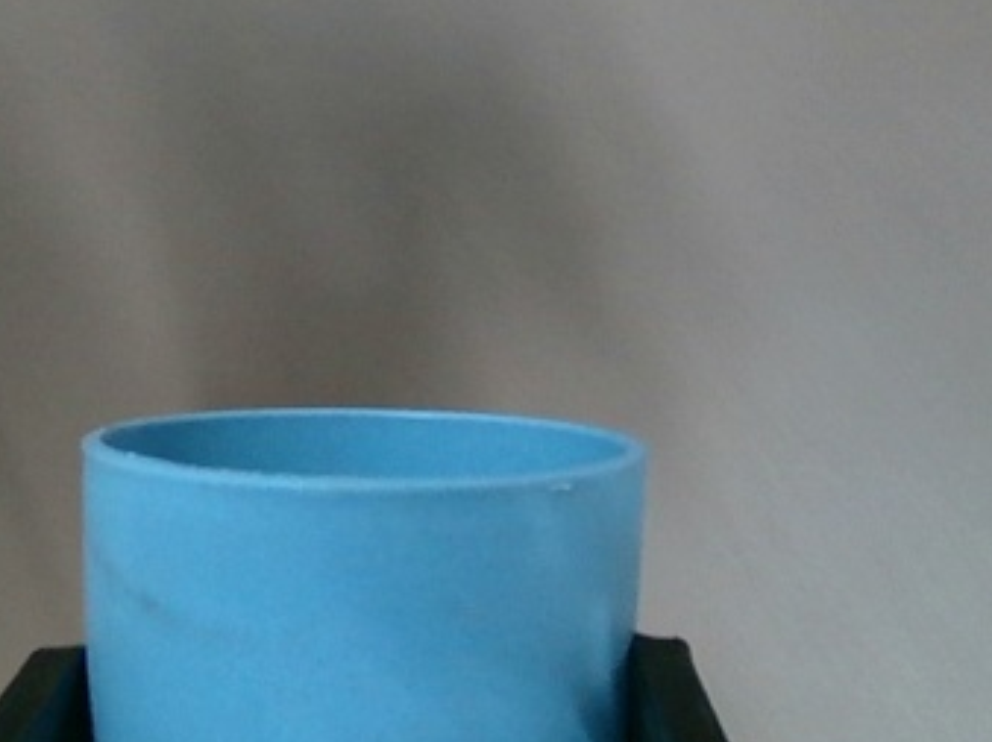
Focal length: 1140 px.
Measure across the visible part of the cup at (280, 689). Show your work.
Real size ≈ 6.6 cm
Edge pixels: (92, 689), (620, 689)
Size in the image = 620 - 92 = 528 px
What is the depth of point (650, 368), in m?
0.30
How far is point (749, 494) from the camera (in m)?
0.30
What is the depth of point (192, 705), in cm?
12.9
